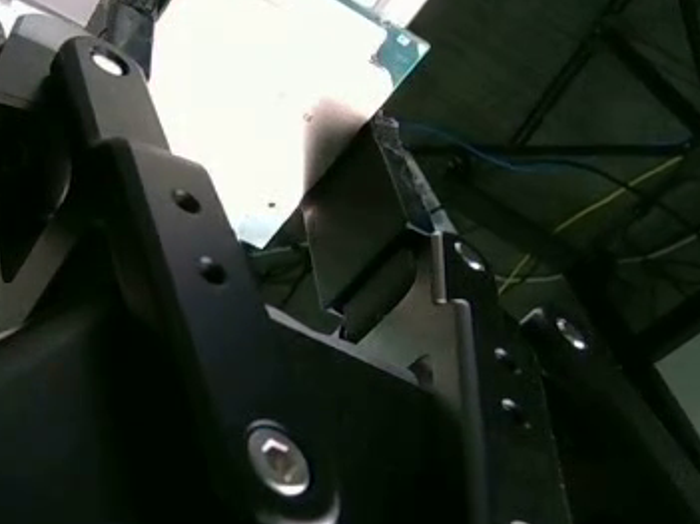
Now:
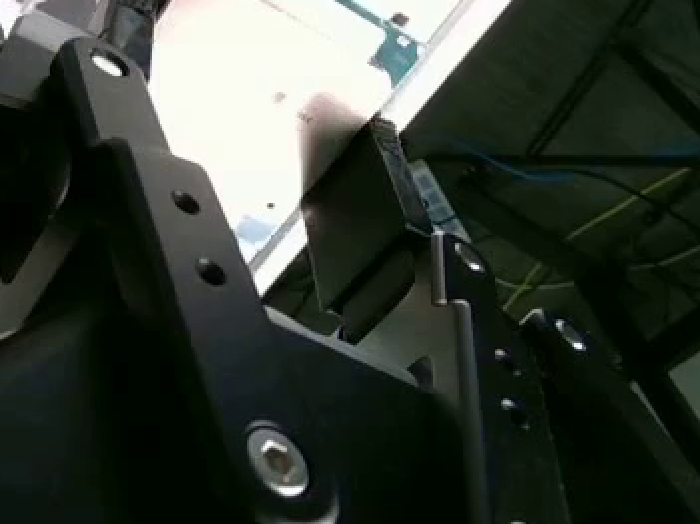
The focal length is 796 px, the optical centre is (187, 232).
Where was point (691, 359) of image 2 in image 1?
[676, 351]
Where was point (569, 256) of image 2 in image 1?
[556, 248]
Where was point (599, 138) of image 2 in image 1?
[585, 128]
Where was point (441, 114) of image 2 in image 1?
[425, 104]
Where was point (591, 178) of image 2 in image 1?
[577, 169]
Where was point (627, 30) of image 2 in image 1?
[612, 19]
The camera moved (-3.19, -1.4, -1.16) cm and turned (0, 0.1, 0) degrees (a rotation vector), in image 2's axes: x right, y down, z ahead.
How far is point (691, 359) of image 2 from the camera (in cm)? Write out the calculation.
Match in image 1: (676, 351)
Lens distortion: too large to triangulate
Estimated depth ≈ 125.9 cm
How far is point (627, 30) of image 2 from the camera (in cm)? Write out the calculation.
Match in image 1: (612, 19)
Lens distortion: small
With the camera's turn undone = (612, 19) rotated by (0, -0.1, 0) degrees = (610, 19)
Disparity in x = 610 - 627 = -17 px
Pixels from centre = 610 - 187 = 423 px
Depth = (focal length · move right - pixels from centre · move ahead) / disparity = (796 · (-3.19) - 423 · (-1.16)) / (-17) = (-2539.24 - (-490.68)) / (-17) = -2048.56 / (-17) = 120.5 cm
